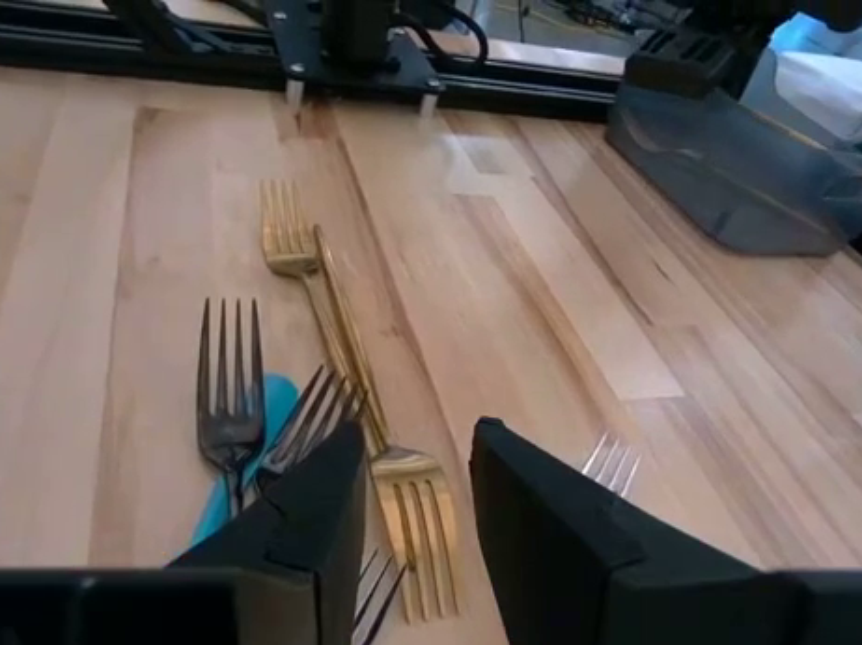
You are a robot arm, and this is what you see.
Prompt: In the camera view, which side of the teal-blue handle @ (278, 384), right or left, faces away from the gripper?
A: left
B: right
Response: A

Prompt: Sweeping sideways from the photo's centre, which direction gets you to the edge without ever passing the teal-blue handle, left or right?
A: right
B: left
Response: A

